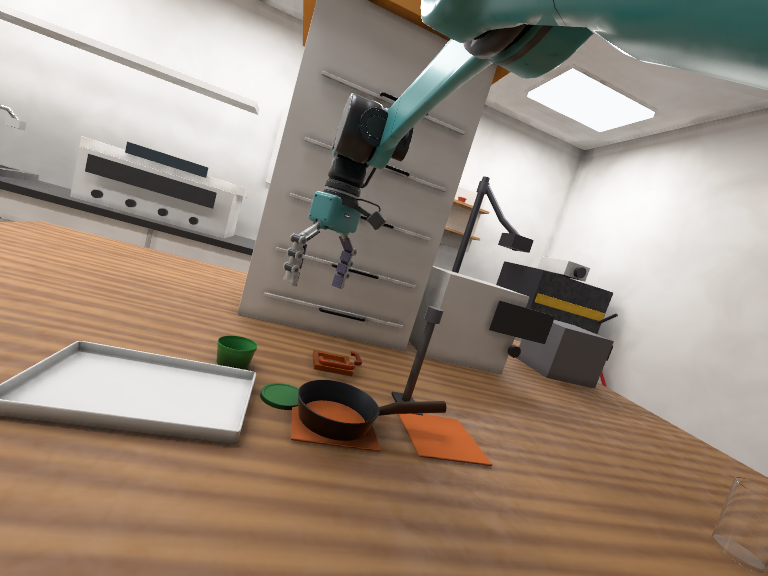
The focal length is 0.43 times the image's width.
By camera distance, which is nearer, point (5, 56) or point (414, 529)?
point (414, 529)

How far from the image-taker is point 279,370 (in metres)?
0.769

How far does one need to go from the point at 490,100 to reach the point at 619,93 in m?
1.191

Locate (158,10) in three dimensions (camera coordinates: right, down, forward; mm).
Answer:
(-1924, -2368, 2982)

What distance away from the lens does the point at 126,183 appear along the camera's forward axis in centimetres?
238.1

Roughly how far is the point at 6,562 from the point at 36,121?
160.26 inches

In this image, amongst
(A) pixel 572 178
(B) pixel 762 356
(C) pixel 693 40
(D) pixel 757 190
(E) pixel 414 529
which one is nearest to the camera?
(C) pixel 693 40

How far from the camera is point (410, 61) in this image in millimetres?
1012

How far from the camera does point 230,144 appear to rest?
10.837 ft

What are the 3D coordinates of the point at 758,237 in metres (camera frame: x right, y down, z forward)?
(2.561, -0.345, 2.389)

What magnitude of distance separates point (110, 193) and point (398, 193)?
2416 mm

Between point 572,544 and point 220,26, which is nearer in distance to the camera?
point 572,544

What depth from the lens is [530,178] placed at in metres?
4.073

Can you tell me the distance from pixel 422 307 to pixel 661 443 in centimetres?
83.9

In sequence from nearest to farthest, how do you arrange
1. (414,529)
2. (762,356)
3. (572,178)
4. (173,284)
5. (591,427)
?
(414,529), (591,427), (173,284), (762,356), (572,178)

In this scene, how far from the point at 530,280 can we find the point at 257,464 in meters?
2.976

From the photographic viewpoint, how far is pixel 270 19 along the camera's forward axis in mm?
3179

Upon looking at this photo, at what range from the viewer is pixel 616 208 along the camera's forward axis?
3.530 metres

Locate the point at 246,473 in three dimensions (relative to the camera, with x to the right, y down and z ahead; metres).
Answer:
(-0.178, 0.240, 0.452)

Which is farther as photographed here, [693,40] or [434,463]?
[434,463]

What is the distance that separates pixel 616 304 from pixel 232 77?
4.124 meters

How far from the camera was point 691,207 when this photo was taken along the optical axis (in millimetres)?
2851

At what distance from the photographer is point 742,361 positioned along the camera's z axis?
7.560 ft
